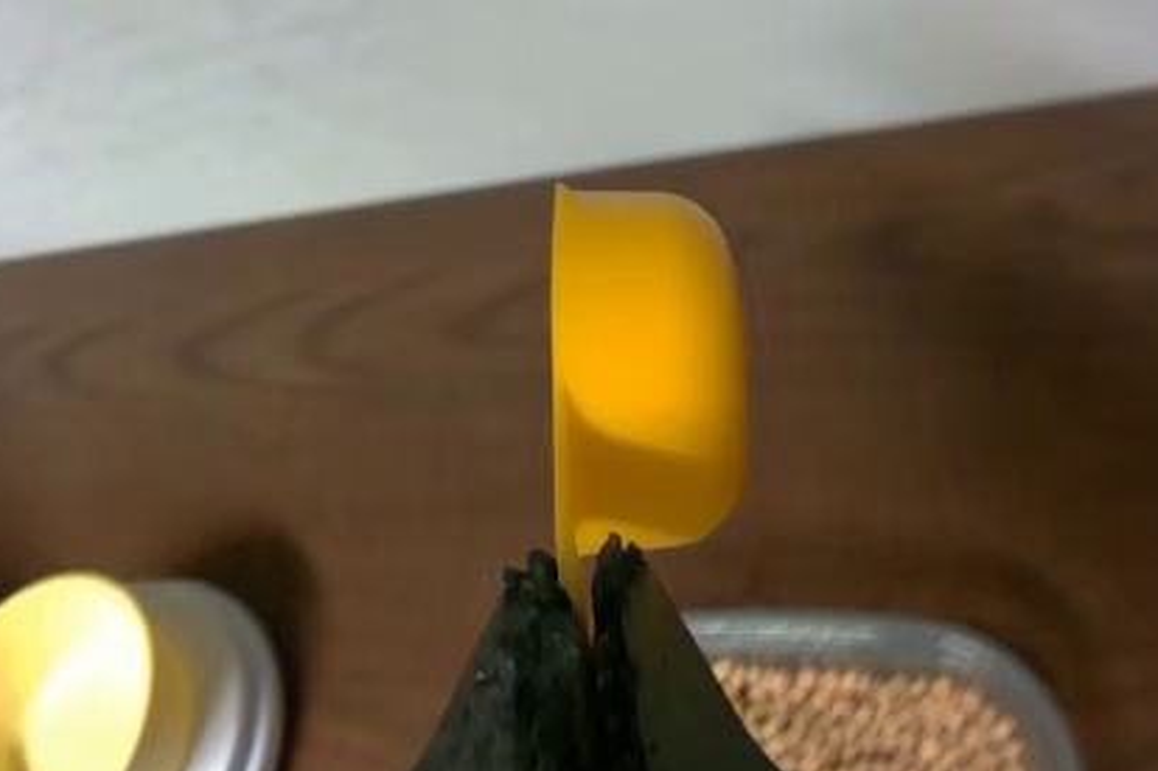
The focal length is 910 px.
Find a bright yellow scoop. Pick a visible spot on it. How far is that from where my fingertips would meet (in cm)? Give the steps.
Where the fingertips would meet: at (553, 651), depth ≈ 9.5 cm
Bright yellow scoop: at (649, 312), depth ≈ 10.5 cm
Ahead = object depth − fingertip depth = 10.5 − 9.5 = 1.0 cm
Right of the fingertips ≈ 1.1 cm
Down from the fingertips ≈ -3.5 cm
Straight-line distance = √(ahead² + right² + down²) = √(1.0² + 1.1² + (-3.5)²) = 3.8 cm
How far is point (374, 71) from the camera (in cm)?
51.0
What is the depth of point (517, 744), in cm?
6.7
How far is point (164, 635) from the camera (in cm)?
39.6
